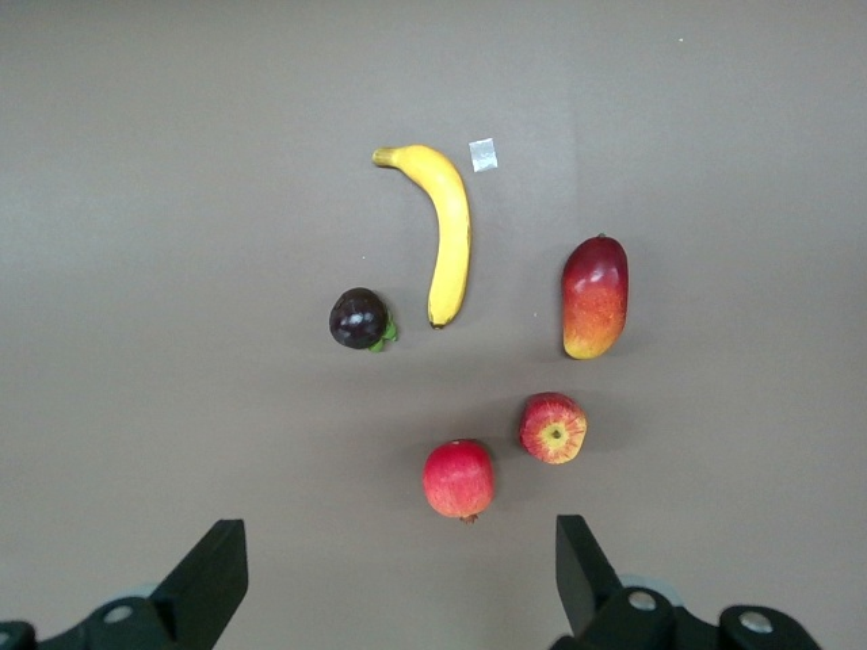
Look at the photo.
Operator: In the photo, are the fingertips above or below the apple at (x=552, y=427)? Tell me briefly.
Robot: The fingertips appear below the apple at (x=552, y=427) in the photo.
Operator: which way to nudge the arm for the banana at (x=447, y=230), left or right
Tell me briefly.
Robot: My answer: right.
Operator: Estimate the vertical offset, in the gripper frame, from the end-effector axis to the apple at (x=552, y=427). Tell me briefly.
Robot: It's 6.2 cm down in the gripper's frame.
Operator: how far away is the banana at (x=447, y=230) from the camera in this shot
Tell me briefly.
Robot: Maybe 51.3 cm.
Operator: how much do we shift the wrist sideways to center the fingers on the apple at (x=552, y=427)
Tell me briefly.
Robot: It comes to 12.1 cm to the right.
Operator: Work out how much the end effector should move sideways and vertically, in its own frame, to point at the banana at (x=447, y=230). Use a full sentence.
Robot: The gripper should go 1.9 cm to the right and 12.9 cm up.
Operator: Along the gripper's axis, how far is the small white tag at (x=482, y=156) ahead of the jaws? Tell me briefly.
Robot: The small white tag at (x=482, y=156) is 38.7 cm ahead.
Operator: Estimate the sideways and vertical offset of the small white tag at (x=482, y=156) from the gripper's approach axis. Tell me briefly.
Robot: You'd move 5.5 cm to the right and 20.6 cm up.
